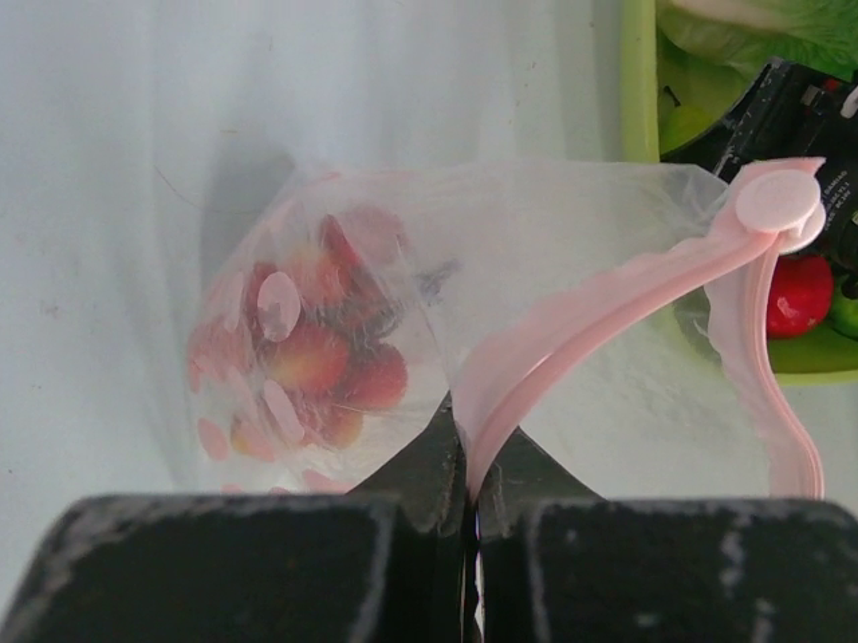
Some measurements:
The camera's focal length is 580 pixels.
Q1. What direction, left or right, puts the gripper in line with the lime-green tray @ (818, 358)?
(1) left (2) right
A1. 2

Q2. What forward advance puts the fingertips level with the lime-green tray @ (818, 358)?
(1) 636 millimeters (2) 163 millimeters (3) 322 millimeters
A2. 2

